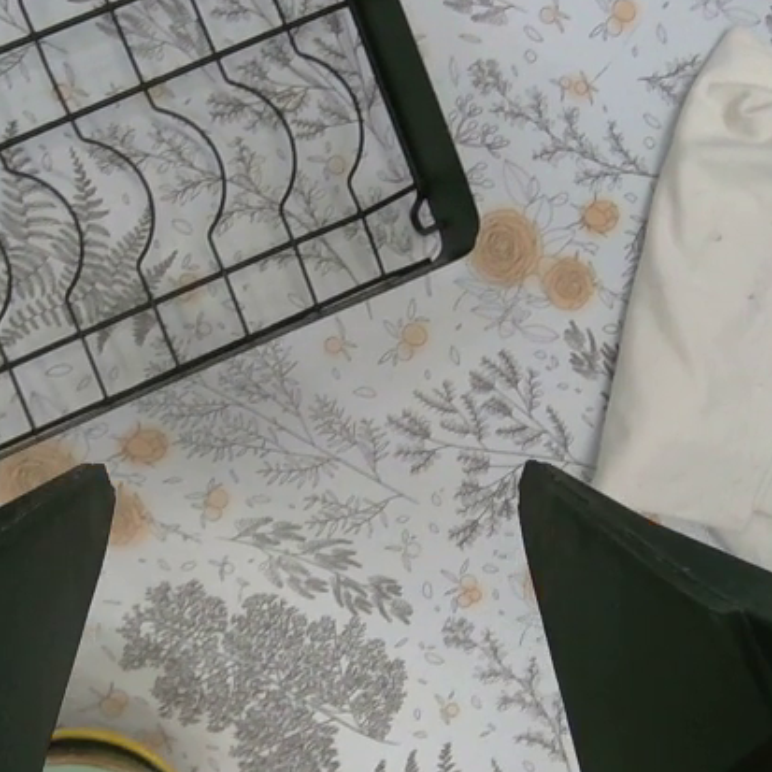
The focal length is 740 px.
Q1. whats the distance to the white cloth @ (761, 417) from the gripper fingers
(Unit: centimeters) No need to be exact. Leave out the unit.
A1. 32

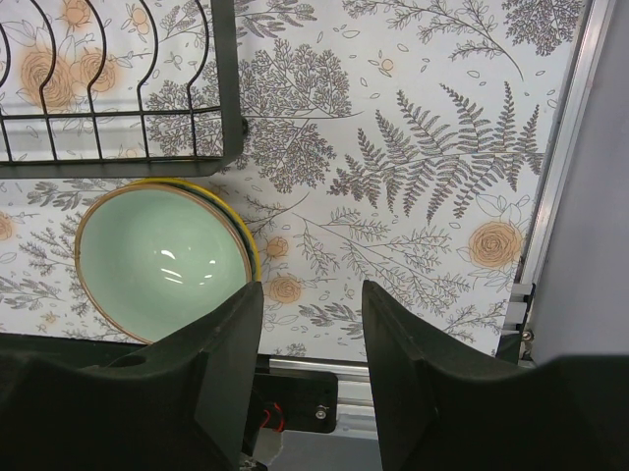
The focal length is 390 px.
Q2. whats the distance to the bowl @ (160, 257) from the gripper fingers
(Unit: centimeters) No need to be exact. Leave out the unit.
A2. 18

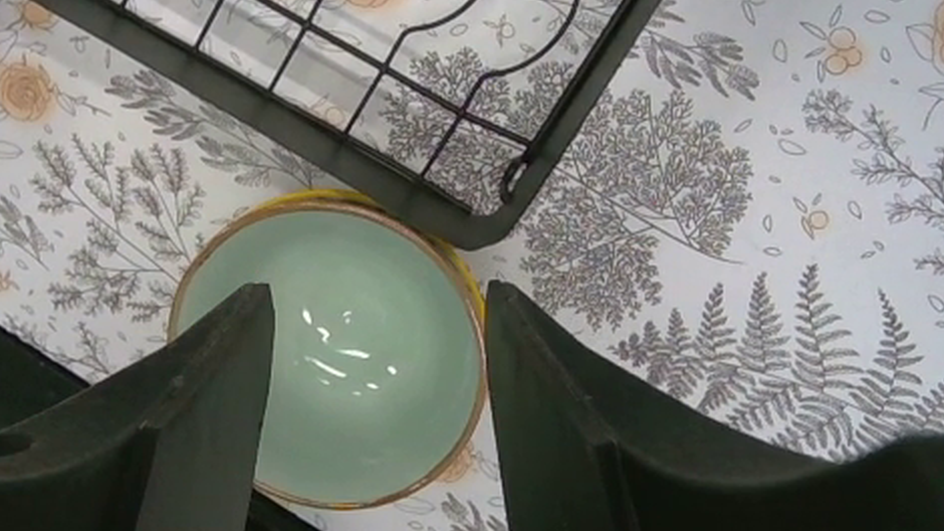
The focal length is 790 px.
Q3. whats the distance to the pale green bowl @ (376, 395) from the gripper fingers
(Unit: centimeters) No need to be exact. Leave out the unit.
A3. 18

